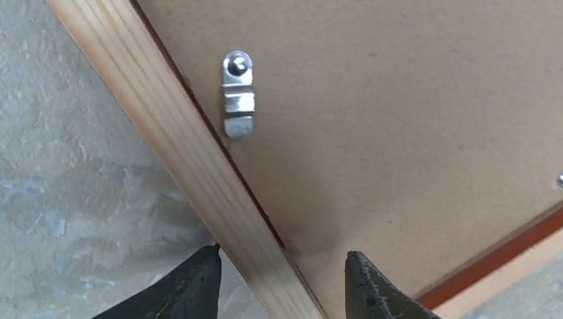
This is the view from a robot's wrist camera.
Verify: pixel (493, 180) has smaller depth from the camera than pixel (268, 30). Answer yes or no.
No
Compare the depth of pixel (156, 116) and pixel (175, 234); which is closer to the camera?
Pixel (156, 116)
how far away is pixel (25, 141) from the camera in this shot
12.2 centimetres
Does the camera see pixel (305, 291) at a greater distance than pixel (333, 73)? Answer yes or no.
Yes
